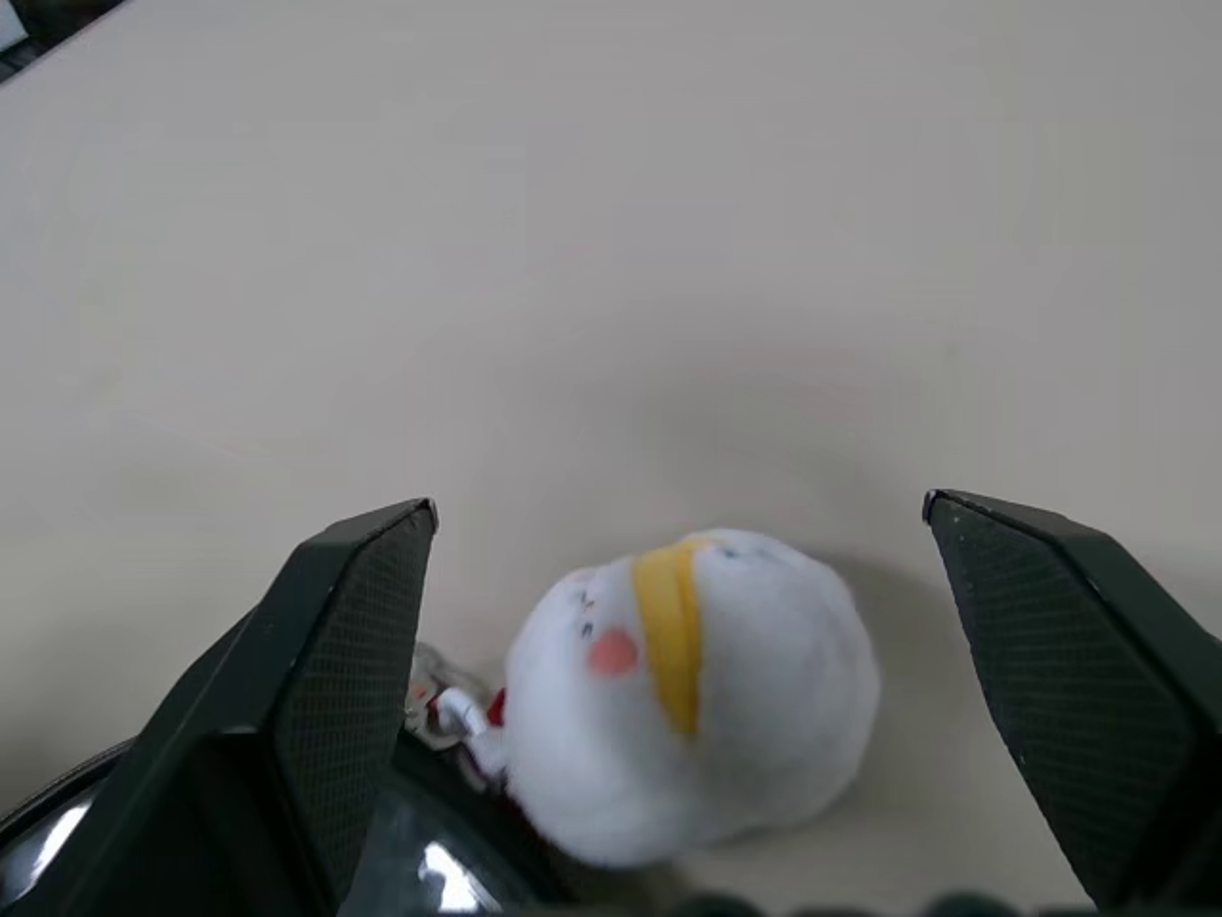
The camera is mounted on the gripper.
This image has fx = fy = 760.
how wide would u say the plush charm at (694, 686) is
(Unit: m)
0.07
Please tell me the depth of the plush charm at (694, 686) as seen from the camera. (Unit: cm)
13
